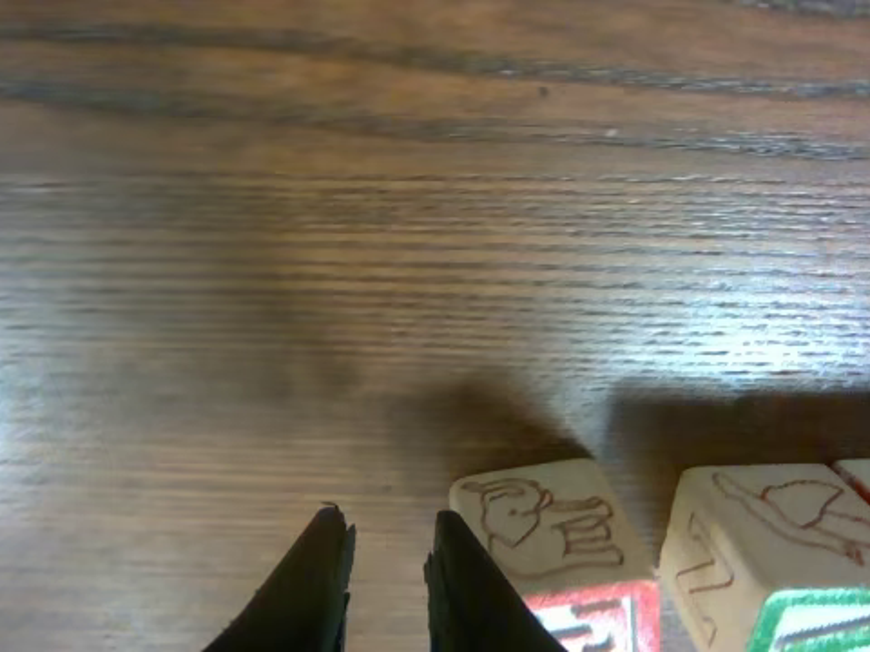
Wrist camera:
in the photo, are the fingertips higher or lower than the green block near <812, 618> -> Higher
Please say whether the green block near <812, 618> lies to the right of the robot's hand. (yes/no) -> Yes
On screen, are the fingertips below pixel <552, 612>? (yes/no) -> No
